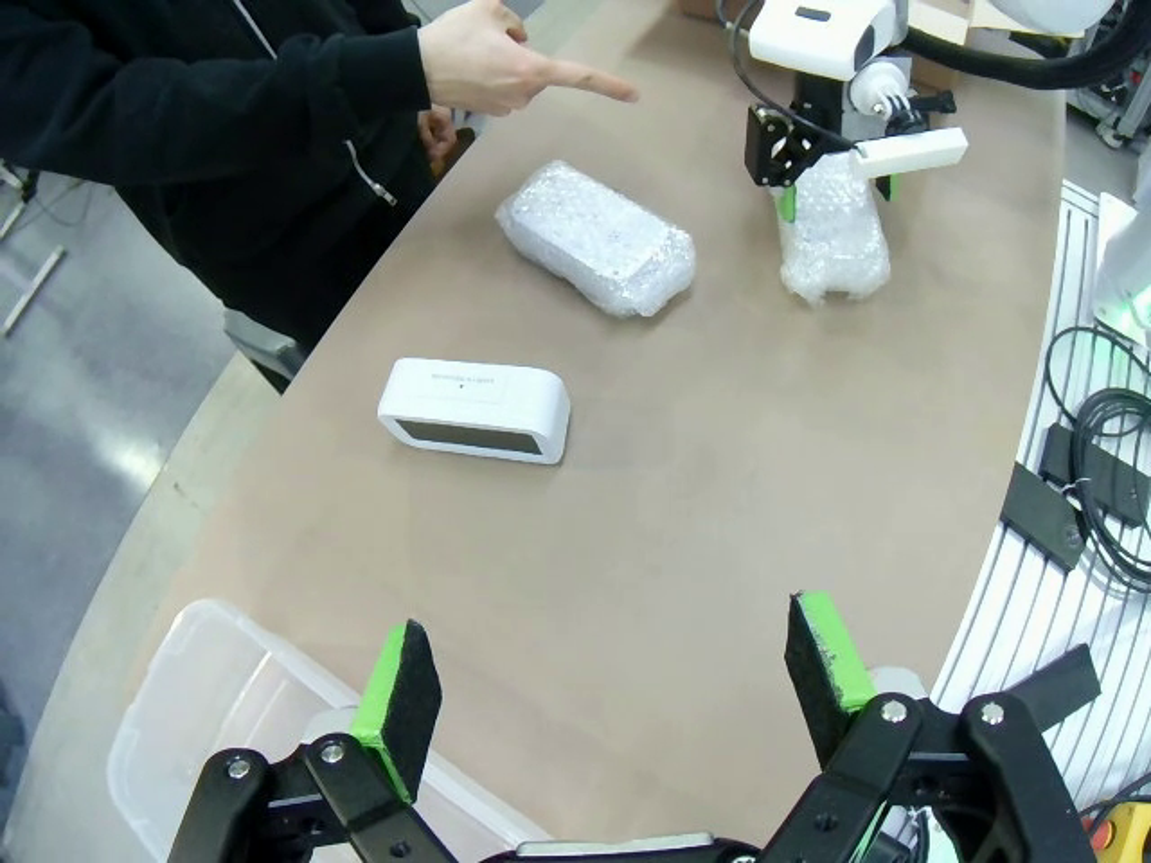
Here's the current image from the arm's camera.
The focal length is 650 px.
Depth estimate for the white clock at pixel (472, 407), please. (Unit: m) ~0.451 m
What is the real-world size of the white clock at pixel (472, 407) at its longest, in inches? ~5.5 in
